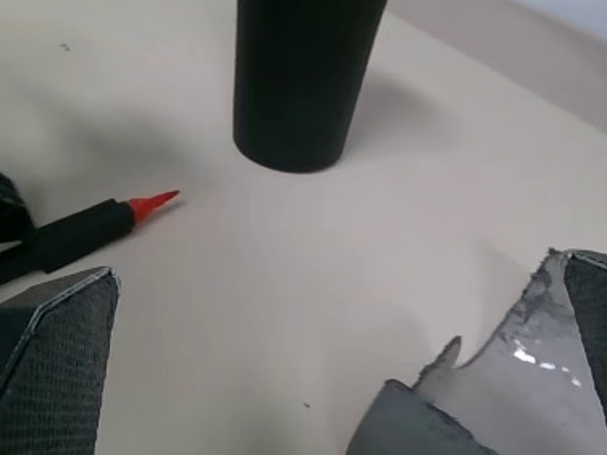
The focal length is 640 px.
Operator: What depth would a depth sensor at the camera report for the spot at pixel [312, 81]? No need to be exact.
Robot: Along the camera's viewing axis, the spot at pixel [312, 81] is 28 centimetres out.
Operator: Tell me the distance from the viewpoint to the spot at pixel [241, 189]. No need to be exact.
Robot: Along the camera's viewing axis, the spot at pixel [241, 189] is 29 centimetres out.
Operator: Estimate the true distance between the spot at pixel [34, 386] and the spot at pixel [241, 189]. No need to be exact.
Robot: Straight-line distance, the spot at pixel [34, 386] to the spot at pixel [241, 189]: 23 centimetres.
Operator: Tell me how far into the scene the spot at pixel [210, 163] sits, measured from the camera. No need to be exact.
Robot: The camera depth at the spot at pixel [210, 163] is 31 centimetres.
